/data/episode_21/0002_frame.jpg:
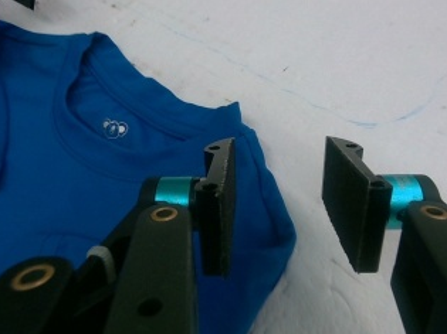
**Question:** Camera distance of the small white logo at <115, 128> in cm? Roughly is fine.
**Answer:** around 17 centimetres

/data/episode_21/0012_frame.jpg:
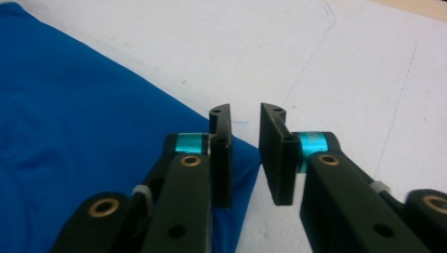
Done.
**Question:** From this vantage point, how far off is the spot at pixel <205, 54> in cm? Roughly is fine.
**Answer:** around 20 centimetres

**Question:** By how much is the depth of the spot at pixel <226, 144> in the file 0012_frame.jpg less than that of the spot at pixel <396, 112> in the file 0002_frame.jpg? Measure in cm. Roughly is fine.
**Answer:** 7 centimetres

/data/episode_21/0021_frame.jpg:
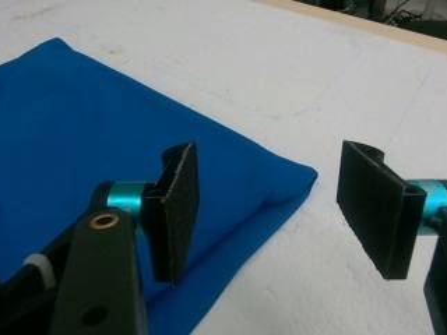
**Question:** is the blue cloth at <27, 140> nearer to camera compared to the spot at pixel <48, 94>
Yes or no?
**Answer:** yes

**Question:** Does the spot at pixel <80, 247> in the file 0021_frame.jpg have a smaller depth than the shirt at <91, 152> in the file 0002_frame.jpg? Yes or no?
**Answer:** yes

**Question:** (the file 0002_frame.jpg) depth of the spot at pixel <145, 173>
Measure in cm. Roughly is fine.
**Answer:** around 15 centimetres

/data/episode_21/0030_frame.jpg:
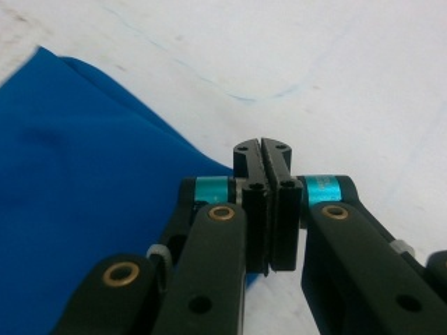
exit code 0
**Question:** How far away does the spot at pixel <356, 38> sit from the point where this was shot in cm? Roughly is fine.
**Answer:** around 18 centimetres

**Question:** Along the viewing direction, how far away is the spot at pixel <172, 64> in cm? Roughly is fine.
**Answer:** around 18 centimetres

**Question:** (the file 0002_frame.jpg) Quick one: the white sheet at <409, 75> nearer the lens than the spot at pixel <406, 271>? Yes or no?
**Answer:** no

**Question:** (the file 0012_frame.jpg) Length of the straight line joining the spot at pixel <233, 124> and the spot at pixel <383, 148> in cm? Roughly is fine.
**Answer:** around 10 centimetres

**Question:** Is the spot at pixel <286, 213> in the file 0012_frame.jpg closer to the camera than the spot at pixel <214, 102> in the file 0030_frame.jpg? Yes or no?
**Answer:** yes

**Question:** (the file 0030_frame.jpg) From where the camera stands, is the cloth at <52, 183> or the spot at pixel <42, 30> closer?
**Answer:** the cloth at <52, 183>

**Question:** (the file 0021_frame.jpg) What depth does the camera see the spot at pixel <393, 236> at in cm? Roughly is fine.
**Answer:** around 8 centimetres

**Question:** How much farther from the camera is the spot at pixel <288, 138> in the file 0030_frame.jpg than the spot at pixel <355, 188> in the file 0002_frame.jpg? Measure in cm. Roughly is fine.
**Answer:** 8 centimetres

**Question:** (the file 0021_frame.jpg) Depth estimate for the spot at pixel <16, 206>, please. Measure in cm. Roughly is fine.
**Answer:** around 21 centimetres

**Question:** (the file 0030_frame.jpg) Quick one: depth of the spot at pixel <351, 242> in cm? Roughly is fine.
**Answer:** around 6 centimetres

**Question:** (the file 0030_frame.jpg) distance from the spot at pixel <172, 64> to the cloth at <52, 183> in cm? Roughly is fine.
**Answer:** around 9 centimetres

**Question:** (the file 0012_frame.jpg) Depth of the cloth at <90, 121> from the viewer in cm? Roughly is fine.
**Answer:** around 16 centimetres

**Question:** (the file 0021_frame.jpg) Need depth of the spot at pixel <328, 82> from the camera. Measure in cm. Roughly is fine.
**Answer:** around 29 centimetres

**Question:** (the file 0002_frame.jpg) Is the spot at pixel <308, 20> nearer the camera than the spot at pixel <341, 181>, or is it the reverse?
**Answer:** the spot at pixel <341, 181>

